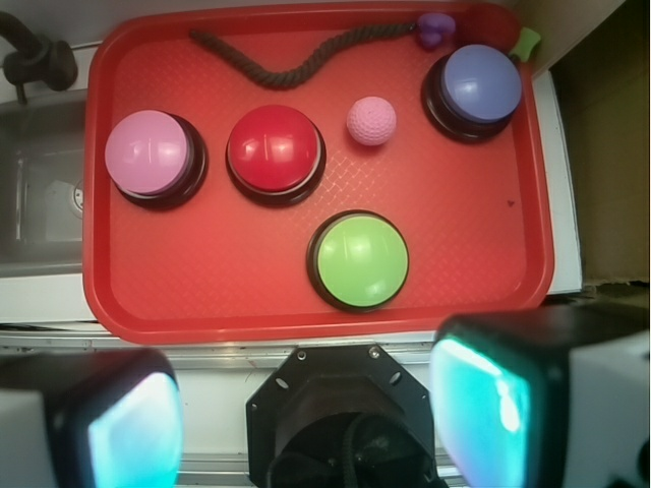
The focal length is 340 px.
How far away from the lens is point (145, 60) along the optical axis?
1.014 feet

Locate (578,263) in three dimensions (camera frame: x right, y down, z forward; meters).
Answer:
(0.263, 0.015, 0.310)

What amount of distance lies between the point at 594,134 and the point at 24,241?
55.6 cm

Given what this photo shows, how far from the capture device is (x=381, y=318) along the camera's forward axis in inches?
11.17

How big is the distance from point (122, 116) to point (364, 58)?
235mm

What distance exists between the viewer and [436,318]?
0.930ft

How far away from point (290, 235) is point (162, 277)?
120mm

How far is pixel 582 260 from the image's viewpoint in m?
0.31

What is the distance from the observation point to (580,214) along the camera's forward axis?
0.31 meters

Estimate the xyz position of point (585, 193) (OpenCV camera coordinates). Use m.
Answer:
(0.269, -0.054, 0.307)

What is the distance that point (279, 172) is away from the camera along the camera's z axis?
26.7 centimetres

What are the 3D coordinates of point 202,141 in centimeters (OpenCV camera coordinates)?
(-9.5, -9.5, 29.6)

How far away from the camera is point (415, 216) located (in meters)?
0.30

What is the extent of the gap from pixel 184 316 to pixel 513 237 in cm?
30.5

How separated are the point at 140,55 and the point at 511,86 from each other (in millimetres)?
341

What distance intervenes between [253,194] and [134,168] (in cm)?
9.9

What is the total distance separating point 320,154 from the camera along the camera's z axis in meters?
0.28

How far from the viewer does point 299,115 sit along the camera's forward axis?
27.3 centimetres
